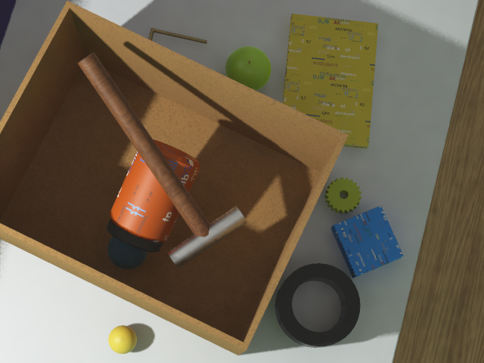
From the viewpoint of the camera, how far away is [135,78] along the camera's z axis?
1.49 m

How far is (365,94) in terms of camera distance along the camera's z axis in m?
1.52

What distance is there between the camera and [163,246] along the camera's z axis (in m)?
1.48

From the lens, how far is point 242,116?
1.42 meters

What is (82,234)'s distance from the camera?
147.4cm

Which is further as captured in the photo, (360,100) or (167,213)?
(360,100)

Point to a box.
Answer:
(367, 241)

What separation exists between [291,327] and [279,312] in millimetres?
26

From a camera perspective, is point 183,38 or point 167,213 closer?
point 167,213

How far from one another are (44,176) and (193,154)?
8.67 inches

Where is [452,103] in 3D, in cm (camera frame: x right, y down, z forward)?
(31.8, -11.7, 154.3)

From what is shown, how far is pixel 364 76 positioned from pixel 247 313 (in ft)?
1.29

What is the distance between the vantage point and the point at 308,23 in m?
1.54

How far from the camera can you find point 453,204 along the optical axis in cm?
218.6

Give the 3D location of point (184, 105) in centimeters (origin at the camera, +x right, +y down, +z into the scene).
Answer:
(-8.4, -11.2, 150.7)

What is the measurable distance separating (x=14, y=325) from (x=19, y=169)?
22.2cm

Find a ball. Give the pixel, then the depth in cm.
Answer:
[125,254], 141.7 cm

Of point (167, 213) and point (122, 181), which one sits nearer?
point (167, 213)

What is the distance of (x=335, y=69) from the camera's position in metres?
1.53
